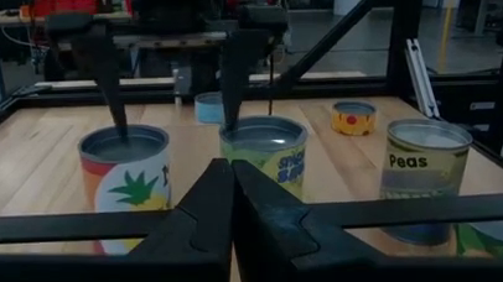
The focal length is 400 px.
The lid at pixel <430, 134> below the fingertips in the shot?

No.

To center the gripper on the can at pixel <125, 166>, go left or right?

Left.

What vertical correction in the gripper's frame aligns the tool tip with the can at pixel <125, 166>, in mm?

73 millimetres down.

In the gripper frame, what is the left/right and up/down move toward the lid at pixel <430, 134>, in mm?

197 millimetres to the right, 87 millimetres down.

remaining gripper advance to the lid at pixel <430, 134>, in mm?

Approximately 237 millimetres.

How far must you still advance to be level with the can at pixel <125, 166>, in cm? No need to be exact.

Approximately 15 centimetres.

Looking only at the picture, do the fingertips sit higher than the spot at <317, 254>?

Yes.

